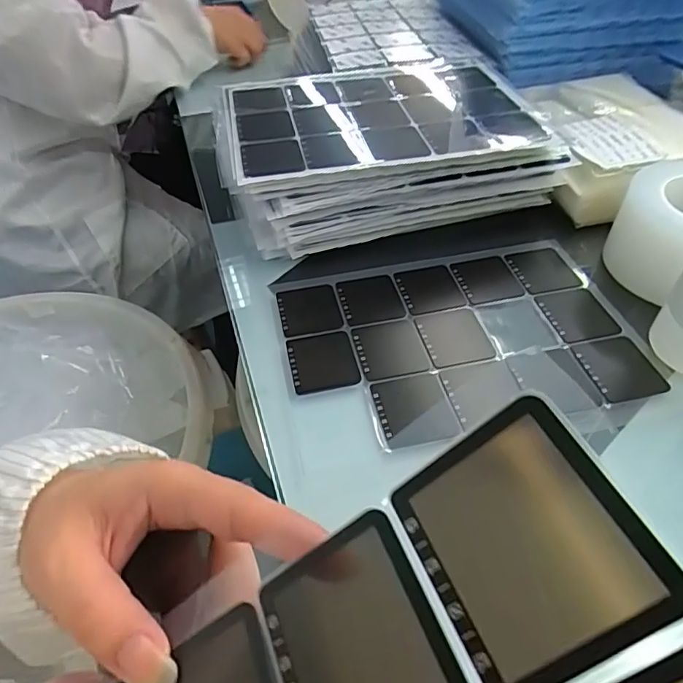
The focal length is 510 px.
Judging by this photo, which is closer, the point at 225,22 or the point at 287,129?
the point at 287,129

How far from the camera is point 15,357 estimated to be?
630mm

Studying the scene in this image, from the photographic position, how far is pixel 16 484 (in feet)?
0.698

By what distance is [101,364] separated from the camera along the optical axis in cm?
60.6

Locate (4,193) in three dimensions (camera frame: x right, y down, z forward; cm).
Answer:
(-49.6, -21.7, 75.6)

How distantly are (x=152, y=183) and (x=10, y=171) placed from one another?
0.812ft

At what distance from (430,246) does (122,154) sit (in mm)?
785

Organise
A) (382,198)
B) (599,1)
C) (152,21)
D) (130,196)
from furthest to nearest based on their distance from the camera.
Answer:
(130,196) → (152,21) → (599,1) → (382,198)

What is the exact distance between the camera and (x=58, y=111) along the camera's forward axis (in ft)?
2.264

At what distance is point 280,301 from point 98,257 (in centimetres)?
54.9

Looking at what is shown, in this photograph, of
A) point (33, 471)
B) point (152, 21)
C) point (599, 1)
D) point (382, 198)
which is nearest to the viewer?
point (33, 471)

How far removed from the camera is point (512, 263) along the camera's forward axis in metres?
0.460

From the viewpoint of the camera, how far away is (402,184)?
0.441 m

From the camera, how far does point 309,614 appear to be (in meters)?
0.155

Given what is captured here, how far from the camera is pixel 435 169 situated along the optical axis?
437mm

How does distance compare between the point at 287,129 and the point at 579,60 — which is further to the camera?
the point at 579,60

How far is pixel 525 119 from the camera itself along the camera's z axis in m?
0.487

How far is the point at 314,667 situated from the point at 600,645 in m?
0.085

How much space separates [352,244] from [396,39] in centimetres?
34.7

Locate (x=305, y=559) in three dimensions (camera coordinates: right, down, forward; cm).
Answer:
(-1.1, 6.5, 15.3)

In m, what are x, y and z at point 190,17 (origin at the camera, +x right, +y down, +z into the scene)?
(-0.198, -0.422, 0.671)

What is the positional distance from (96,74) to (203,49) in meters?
0.160
